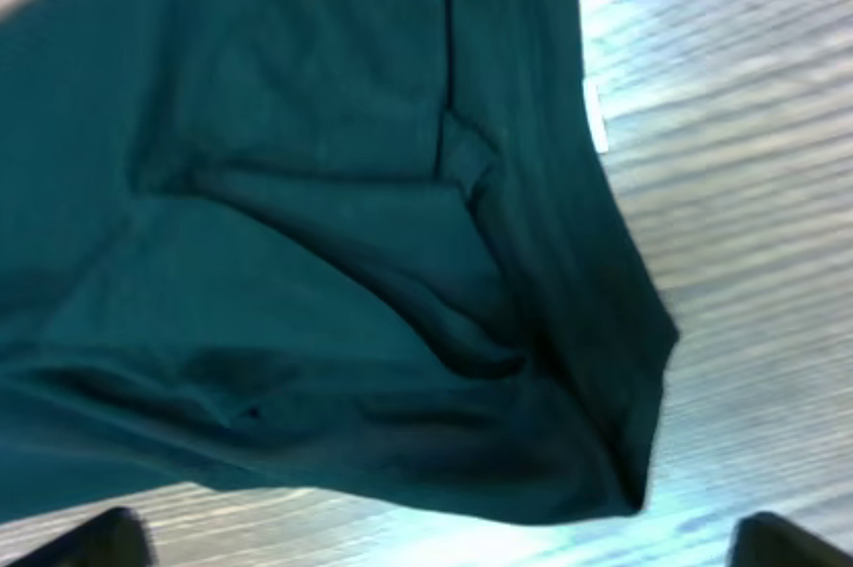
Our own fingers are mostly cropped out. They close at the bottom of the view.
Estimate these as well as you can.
How far ahead, along the approach direction, is the black garment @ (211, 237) from the gripper fingers, in centimetres? A rough figure will do.
Answer: 18 centimetres
right shift needed to reach the black garment? Answer yes or no.
Answer: No
